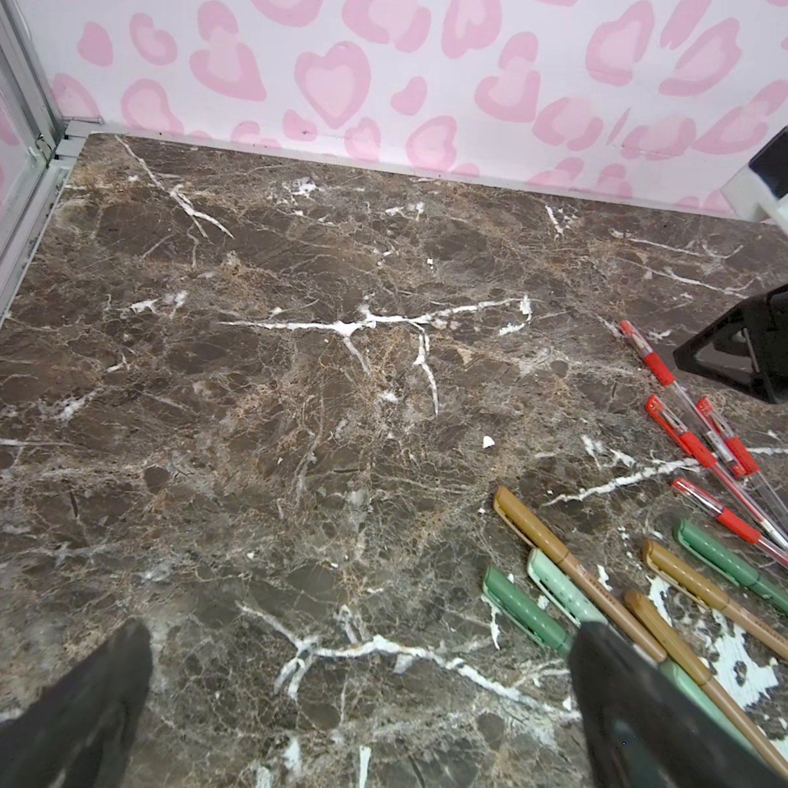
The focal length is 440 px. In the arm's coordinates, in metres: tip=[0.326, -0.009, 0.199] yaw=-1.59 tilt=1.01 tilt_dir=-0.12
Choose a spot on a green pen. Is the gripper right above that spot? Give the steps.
Green pen: at (702, 546)
Going straight down, the gripper lands at: (312, 660)
Offset right in the picture ≈ 0.275 m
Offset up in the picture ≈ 0.066 m
Picture right, in the arm's axes = (cos(yaw), sin(yaw)) = (cos(-1.59), sin(-1.59)) = (-0.019, -1.000)
Picture up, in the arm's axes = (-sin(yaw), cos(yaw)) = (1.000, -0.019)
Move = offset right × picture right + offset up × picture up = 0.275 × (-0.019, -1.000) + 0.066 × (1.000, -0.019) = (0.061, -0.276) m
Target = tip + move = (0.326, -0.009) + (0.061, -0.276) = (0.387, -0.285) m
Distance to move = √(0.061² + (-0.276)²) = 0.283 m
Lined up (within 0.02 m)? 0.283 ≥ 0.02, so no
